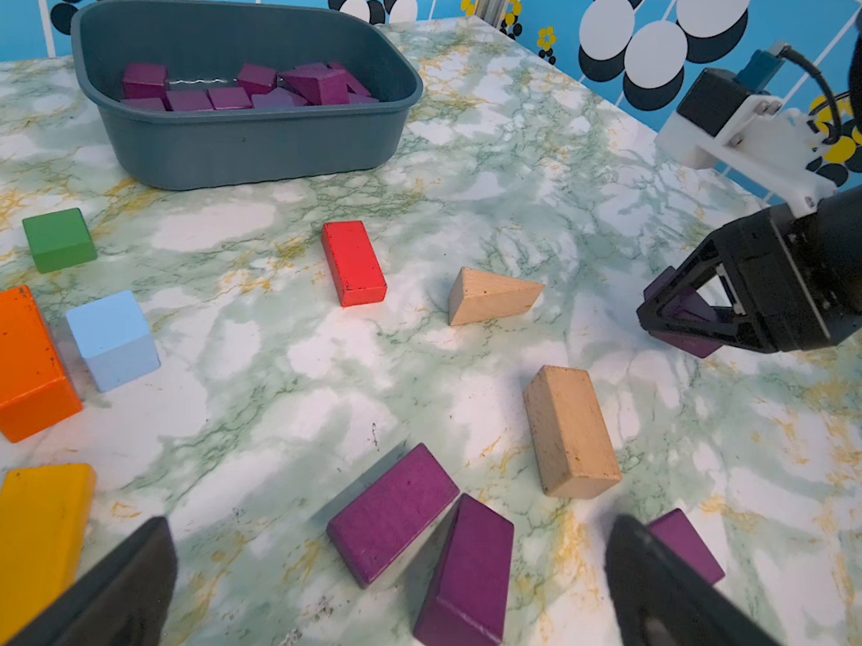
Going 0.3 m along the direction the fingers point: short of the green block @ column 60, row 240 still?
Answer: no
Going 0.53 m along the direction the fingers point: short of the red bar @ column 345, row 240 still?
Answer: no
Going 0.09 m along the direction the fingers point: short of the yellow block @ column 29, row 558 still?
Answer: no
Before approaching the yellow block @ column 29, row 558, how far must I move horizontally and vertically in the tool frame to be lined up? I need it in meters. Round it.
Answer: Go 0.13 m left and 0.07 m down.
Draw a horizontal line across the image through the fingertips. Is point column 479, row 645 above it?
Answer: No.
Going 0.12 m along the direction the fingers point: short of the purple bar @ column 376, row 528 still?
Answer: no
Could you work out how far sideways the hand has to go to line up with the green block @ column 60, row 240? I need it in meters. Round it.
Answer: 0.19 m left, approximately.
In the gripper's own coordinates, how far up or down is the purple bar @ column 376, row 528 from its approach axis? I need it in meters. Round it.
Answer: Move 0.09 m down.
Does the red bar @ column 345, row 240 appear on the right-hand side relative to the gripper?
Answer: no
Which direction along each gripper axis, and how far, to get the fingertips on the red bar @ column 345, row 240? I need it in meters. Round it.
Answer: You'd move 0.03 m left, 0.02 m down and 0.23 m forward.
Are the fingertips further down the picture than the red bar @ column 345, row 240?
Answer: Yes.
